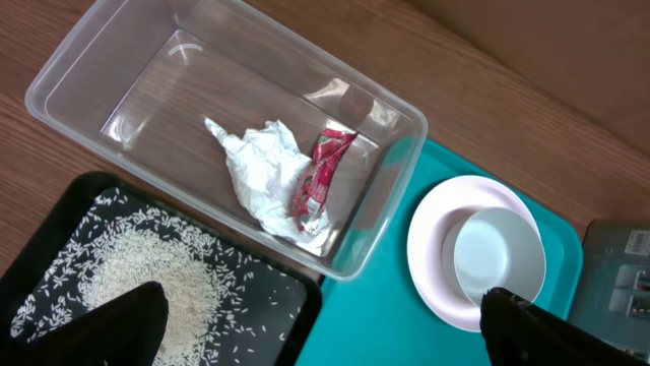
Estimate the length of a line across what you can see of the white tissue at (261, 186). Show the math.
Real span ≈ 8.2 cm
Opposite edges: (237, 197), (306, 167)
Apparent span = √((306 - 237)² + (197 - 167)²) = 75 px
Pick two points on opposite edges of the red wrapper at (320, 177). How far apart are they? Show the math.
Real span ≈ 3.1 cm
Opposite edges: (305, 171), (330, 182)
Apparent span = √((330 - 305)² + (182 - 171)²) = 27 px
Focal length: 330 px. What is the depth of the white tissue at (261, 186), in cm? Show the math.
Distance from the camera = focal length × real span / apparent span = 330 × 8.2 / 75 = 36.1 cm
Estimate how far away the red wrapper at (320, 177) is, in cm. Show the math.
Distance from the camera = focal length × real span / apparent span = 330 × 3.1 / 27 = 37.9 cm
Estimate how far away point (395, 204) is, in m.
0.311
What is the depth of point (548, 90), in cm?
49.1
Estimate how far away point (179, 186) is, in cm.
36.4
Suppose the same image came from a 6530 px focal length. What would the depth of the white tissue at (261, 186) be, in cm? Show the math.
Distance from the camera = focal length × real span / apparent span = 6530 × 8.2 / 75 = 713.9 cm
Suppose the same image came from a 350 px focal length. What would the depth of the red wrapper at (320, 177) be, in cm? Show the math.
Distance from the camera = focal length × real span / apparent span = 350 × 3.1 / 27 = 40.2 cm
